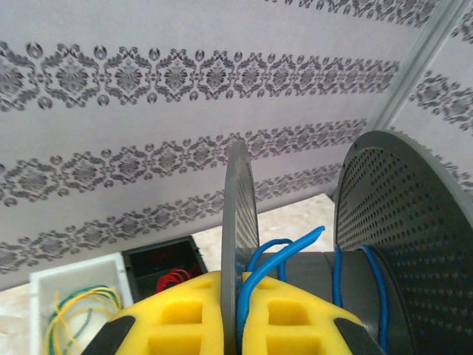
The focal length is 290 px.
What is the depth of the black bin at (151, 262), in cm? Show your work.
Physical span ≈ 11.8 cm
Opposite edges: (127, 277), (197, 249)
Span in pixels = √((197 − 127)² + (277 − 249)²) = 75 px
Distance from the camera = focal length × physical span ÷ span in pixels = 290 × 11.8 ÷ 75 = 45.6 cm
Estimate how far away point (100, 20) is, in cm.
29.0
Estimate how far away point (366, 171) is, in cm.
14.6
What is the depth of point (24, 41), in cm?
27.0
